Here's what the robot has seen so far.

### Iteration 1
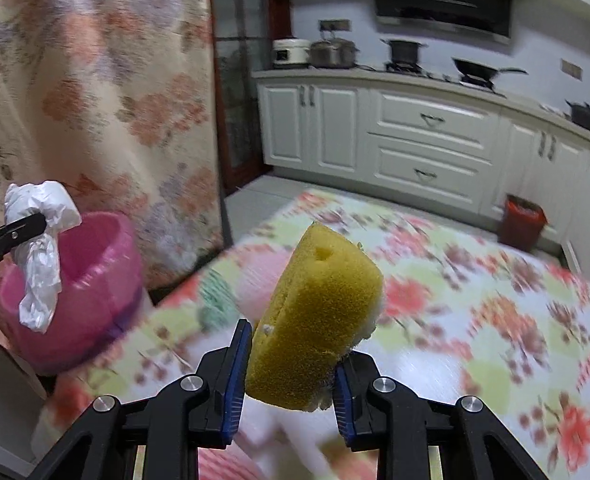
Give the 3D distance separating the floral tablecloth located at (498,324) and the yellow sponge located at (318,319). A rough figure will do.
0.32 m.

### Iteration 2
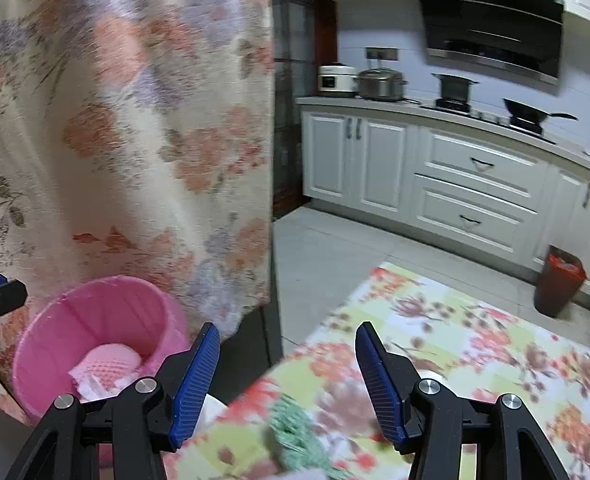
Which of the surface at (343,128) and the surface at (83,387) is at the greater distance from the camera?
The surface at (343,128).
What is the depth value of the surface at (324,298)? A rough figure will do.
1.29 m.
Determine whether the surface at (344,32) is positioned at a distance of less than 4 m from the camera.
Yes.
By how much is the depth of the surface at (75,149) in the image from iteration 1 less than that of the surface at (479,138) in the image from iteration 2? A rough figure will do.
0.83 m.

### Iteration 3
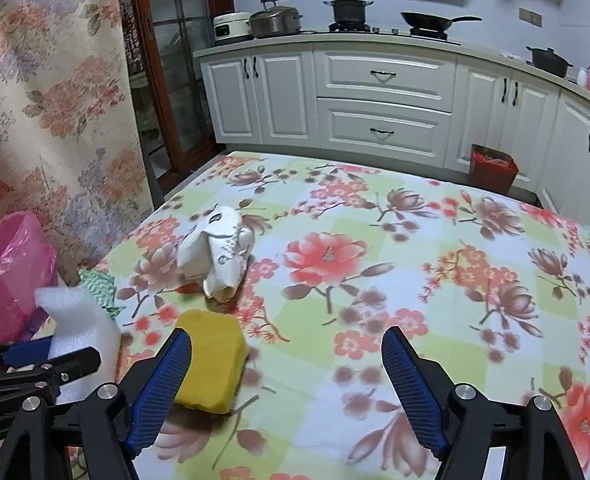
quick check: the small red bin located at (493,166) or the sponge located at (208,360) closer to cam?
The sponge.
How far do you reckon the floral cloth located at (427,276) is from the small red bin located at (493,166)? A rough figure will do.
1.24 m.
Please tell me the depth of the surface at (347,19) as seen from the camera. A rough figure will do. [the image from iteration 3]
1.28 m.
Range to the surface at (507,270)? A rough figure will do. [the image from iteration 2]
1.35 m.

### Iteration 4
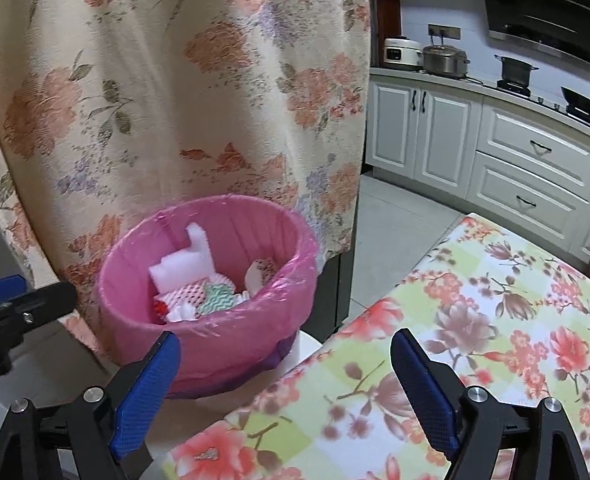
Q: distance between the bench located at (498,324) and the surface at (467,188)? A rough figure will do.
1.49 m.
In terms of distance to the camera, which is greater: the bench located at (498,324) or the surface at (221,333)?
The bench located at (498,324).
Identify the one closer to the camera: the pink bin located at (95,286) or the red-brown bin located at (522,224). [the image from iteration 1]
The pink bin.
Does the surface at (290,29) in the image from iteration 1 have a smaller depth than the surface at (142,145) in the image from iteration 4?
No.
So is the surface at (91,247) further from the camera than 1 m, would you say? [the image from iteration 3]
No.
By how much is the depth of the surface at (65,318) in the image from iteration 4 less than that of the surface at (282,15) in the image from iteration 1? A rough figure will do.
1.55 m.
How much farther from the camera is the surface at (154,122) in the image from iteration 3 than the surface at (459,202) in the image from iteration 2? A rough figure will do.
0.34 m.
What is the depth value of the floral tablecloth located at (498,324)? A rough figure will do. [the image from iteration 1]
0.28 m.
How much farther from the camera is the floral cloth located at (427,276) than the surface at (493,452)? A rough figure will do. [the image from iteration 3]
0.12 m.
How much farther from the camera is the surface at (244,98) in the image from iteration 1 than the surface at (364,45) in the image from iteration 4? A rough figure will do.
1.50 m.
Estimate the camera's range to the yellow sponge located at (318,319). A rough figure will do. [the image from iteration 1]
0.08 m.
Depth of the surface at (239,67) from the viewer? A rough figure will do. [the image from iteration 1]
1.84 m.
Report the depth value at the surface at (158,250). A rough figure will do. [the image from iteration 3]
0.30 m.
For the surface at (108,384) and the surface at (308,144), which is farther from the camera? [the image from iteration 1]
The surface at (308,144).
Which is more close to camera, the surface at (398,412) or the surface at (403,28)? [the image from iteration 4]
The surface at (398,412).
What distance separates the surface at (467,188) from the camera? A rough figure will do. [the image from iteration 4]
1.49 m.
